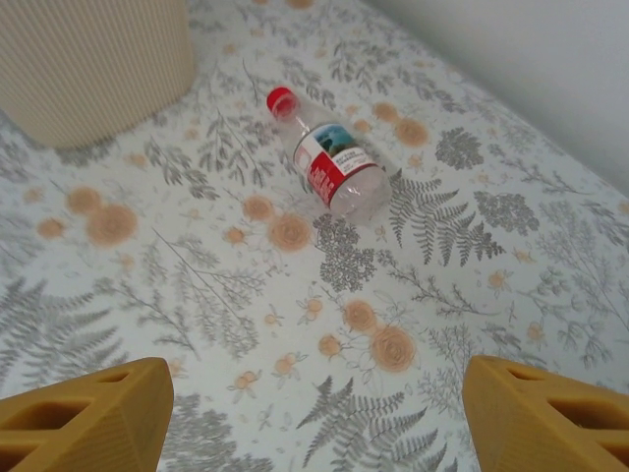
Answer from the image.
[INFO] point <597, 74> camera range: 436mm
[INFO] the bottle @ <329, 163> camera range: 351mm
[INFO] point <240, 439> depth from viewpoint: 308mm
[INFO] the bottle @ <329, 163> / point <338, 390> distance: 199mm
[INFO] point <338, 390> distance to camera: 329mm
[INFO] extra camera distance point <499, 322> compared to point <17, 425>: 301mm
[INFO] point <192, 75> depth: 448mm
